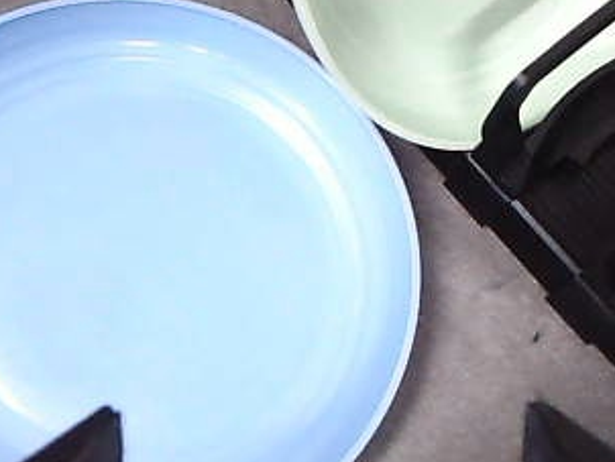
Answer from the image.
1. the camera and pixel <86, 397> more than 40 cm apart? Write 1 for yes and 0 for no.
0
2. I want to know how far the blue plate near <113, 281> is from the camera. Measure in cm. No need to be exact. Digits only.
32
3. What's the spatial distance between the blue plate near <113, 281> and pixel <86, 397> in cm? No need to be exact. Digits only.
4
4. How far apart, point to point, are pixel <100, 106> and pixel <292, 300> in cm? No need to be exact. Digits only.
10
5. Let me know the depth of pixel <45, 74>. Measure in cm. No need to be exact. Digits only.
34
6. Please tell me the depth of pixel <231, 312> as seen from the camera. Measure in cm. No need to be exact. Digits only.
33
